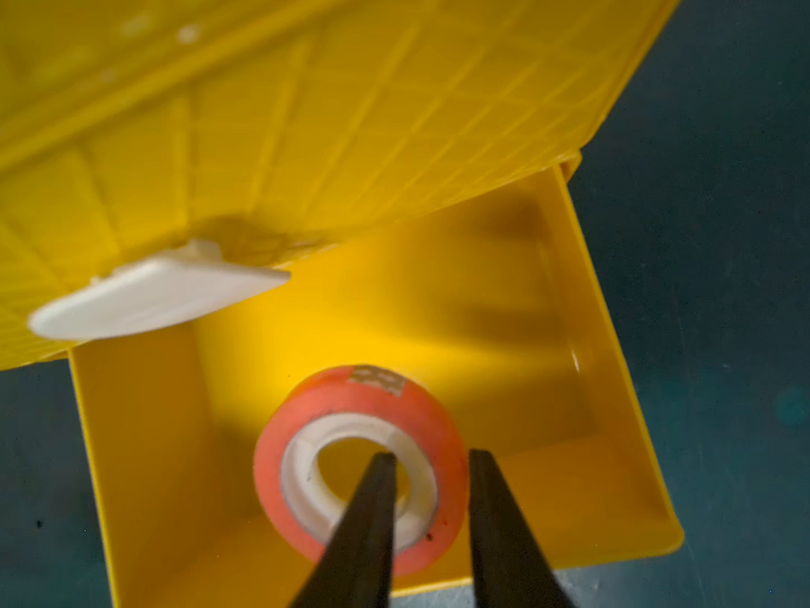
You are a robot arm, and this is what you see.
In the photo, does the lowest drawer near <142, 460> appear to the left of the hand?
yes
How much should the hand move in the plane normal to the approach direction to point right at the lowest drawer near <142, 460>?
left: 0.111 m and down: 0.043 m
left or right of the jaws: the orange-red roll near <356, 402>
left
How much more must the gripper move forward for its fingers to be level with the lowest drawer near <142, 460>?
0.037 m
